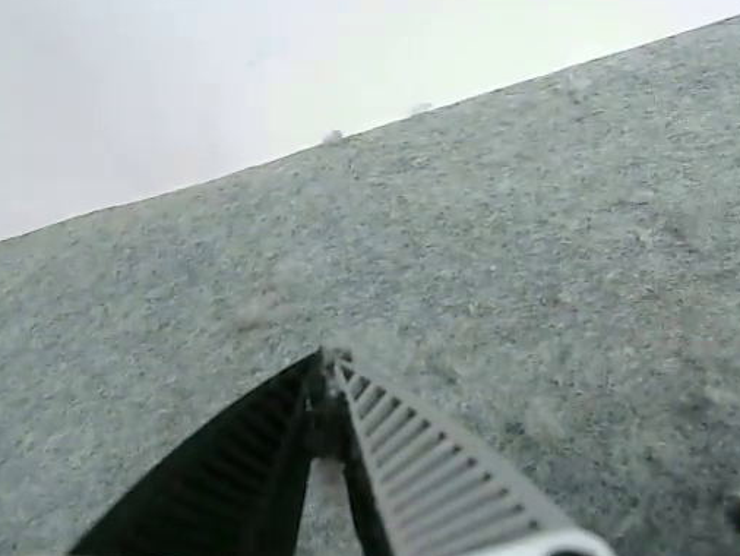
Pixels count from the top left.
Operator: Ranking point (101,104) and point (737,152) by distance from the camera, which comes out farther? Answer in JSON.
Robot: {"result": "point (101,104)"}
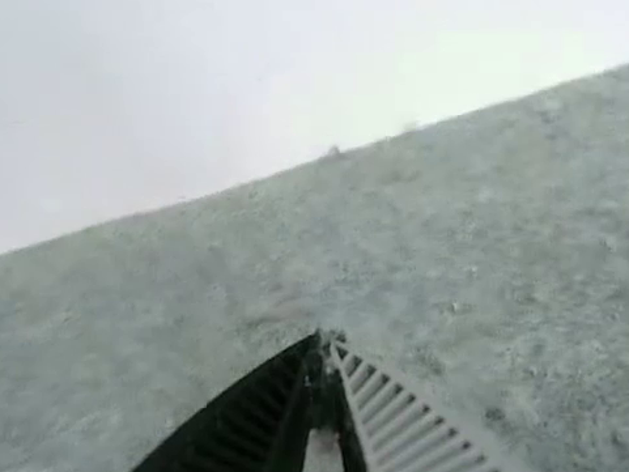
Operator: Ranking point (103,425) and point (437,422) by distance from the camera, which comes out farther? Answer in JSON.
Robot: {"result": "point (103,425)"}
